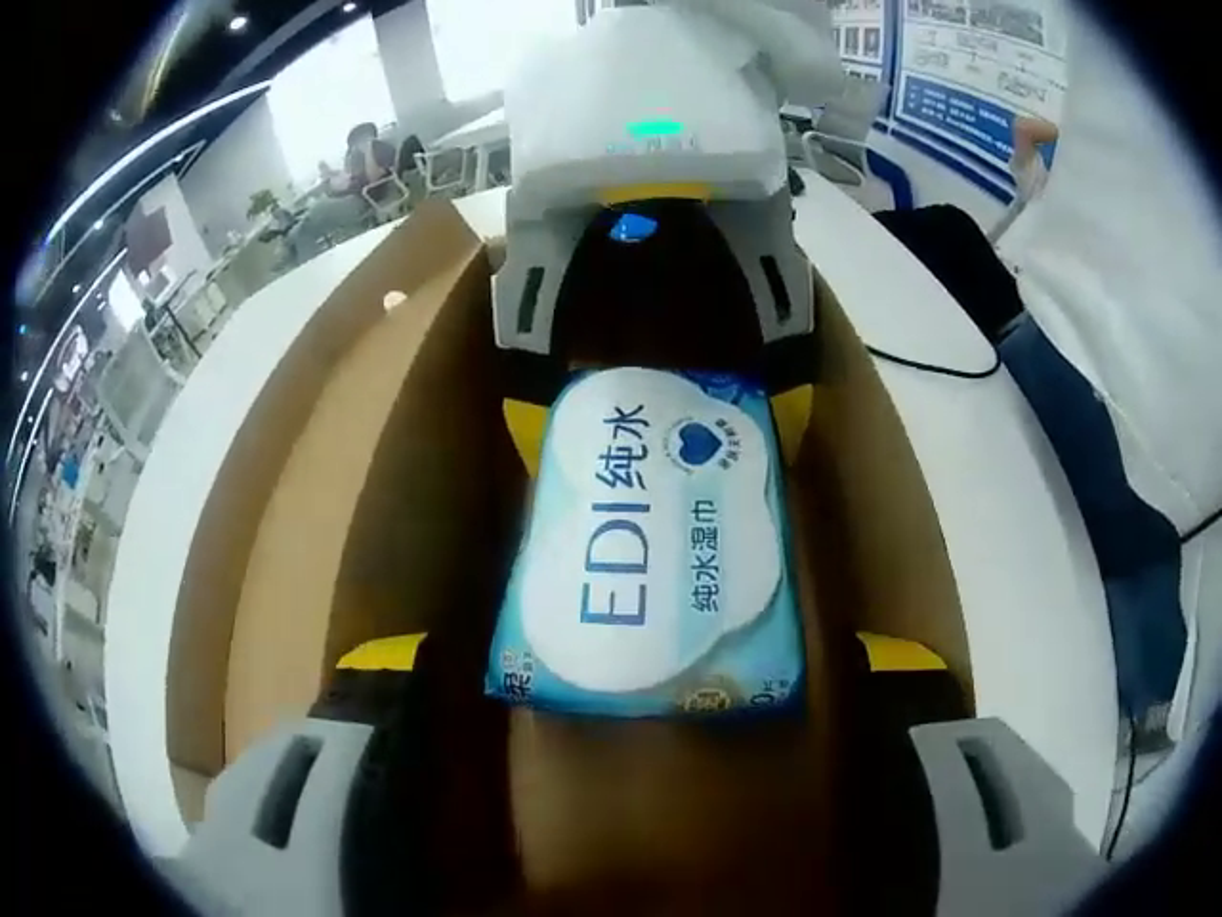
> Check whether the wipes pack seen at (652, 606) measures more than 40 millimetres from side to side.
Yes
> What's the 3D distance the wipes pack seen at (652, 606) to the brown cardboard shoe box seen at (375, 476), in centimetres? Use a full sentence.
The segment joining the wipes pack seen at (652, 606) and the brown cardboard shoe box seen at (375, 476) has a length of 8.7 centimetres.
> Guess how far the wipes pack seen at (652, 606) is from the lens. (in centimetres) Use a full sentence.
Measured from the camera, the wipes pack seen at (652, 606) is 10.1 centimetres away.
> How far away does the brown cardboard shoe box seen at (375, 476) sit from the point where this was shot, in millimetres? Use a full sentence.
From the viewpoint of this photo, the brown cardboard shoe box seen at (375, 476) is 101 millimetres away.
